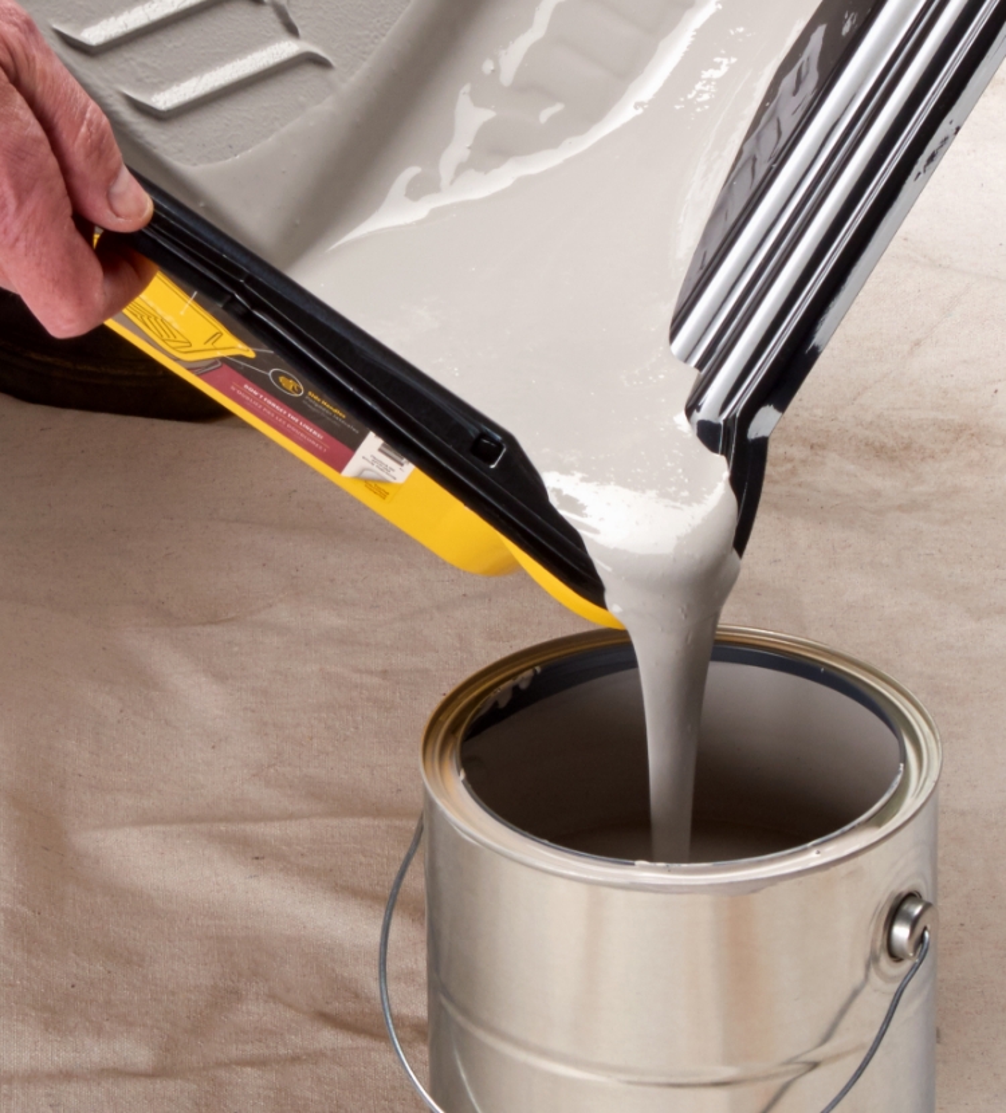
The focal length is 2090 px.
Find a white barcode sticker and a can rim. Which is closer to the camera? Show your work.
White barcode sticker: at (377, 463), depth ~ 77.4 cm
Can rim: at (699, 872), depth ~ 60.9 cm
Comparison: 60.9 < 77.4
Closer: can rim
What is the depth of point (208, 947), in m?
0.867
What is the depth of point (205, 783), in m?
0.964
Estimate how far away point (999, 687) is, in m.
1.020
